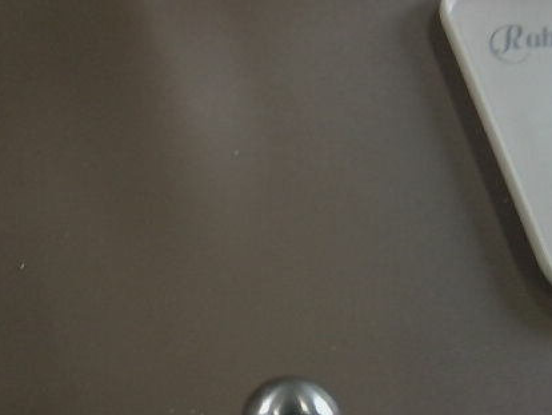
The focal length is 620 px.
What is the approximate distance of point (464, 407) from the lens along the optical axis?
0.966 feet

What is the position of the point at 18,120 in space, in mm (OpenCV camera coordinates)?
(-129, -43, 309)

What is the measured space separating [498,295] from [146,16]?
9.46 inches

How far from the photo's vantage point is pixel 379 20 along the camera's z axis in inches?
14.83

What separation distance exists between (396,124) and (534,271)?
107 mm

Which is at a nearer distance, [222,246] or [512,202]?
[222,246]

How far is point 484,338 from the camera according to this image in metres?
0.310

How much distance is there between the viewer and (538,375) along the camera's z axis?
30.8 centimetres

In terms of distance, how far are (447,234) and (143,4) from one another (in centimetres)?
20.8

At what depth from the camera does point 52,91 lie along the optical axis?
0.319 metres

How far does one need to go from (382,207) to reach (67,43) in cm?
18.8

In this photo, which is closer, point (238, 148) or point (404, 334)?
point (404, 334)

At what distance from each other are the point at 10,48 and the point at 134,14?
6.9 cm

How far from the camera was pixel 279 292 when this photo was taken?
0.299 meters

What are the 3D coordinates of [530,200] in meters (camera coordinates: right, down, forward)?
(0.139, -0.003, 0.346)

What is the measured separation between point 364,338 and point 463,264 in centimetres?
6.8

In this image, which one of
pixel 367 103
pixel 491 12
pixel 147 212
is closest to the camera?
pixel 147 212

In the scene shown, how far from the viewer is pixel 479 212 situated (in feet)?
1.107

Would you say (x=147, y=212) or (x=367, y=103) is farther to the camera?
(x=367, y=103)

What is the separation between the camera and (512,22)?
39.4cm

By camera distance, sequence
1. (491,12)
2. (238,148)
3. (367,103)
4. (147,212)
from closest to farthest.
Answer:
(147,212)
(238,148)
(367,103)
(491,12)

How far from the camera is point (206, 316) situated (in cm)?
28.8

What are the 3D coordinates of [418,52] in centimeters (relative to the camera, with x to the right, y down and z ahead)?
(8.3, -9.0, 37.3)
